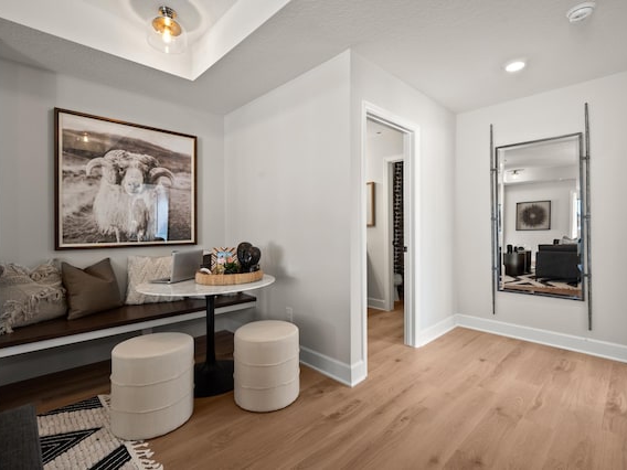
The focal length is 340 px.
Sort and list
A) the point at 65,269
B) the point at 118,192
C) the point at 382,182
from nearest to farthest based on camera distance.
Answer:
the point at 65,269
the point at 118,192
the point at 382,182

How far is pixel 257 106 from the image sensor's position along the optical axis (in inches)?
131

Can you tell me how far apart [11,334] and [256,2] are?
8.73 feet

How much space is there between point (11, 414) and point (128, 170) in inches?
94.0

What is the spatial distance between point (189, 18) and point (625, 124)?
3592 millimetres

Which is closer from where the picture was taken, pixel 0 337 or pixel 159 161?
pixel 0 337

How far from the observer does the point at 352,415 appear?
2.06 meters

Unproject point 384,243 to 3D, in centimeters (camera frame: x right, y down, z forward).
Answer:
(98, 11, 458)

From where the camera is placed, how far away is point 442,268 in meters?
3.59

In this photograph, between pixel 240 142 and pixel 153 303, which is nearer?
pixel 153 303

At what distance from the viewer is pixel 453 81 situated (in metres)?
2.98

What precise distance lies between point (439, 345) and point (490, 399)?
1.00m

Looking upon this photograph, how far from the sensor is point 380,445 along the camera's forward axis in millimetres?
1782

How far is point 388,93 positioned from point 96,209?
2.71m

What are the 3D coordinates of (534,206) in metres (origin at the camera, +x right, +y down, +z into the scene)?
(2.21, -0.28, 3.31)

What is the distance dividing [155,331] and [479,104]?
3912 millimetres

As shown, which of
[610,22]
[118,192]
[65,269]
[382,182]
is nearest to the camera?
[610,22]

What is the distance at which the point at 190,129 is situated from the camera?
359 centimetres

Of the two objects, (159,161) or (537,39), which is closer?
(537,39)

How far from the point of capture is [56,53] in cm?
250

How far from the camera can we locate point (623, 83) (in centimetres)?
276

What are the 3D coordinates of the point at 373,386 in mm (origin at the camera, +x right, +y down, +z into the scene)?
(436, 1094, 2418)

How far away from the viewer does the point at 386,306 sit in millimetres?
4563
